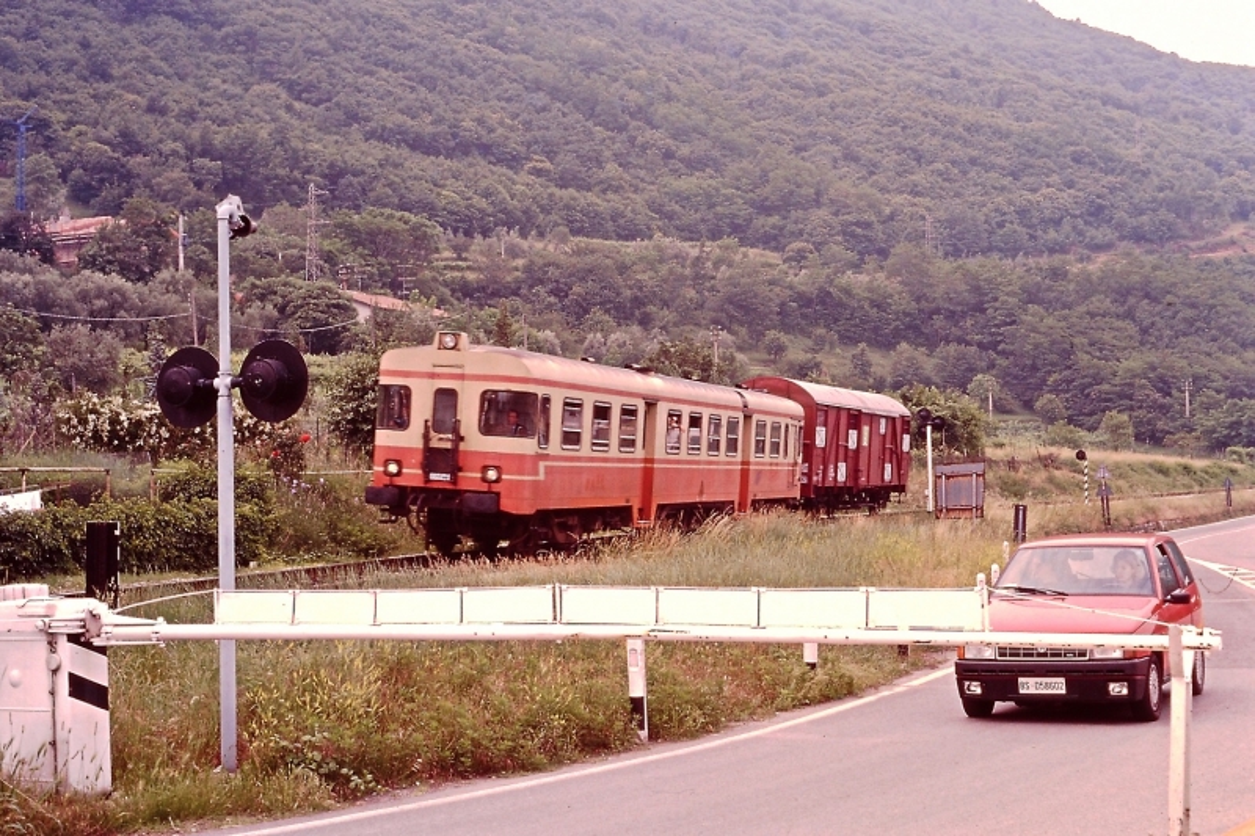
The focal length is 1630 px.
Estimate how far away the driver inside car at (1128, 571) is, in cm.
1358.6
